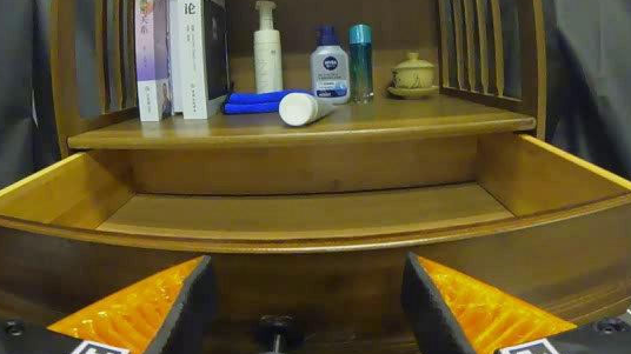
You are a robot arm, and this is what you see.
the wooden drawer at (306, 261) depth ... 16.0 cm.
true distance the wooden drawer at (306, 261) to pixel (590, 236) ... 14.4 cm.
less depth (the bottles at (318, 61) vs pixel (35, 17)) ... The bottles at (318, 61).
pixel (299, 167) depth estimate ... 47.7 cm.
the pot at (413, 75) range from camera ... 57.9 cm.
